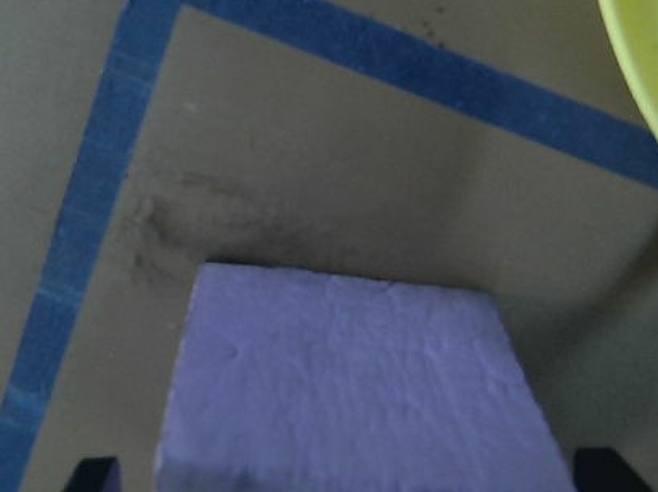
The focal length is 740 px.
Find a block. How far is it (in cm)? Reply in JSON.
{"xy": [355, 433], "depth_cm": 11.5}
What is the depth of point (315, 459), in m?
0.111
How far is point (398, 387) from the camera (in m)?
0.127
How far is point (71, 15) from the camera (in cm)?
14.2
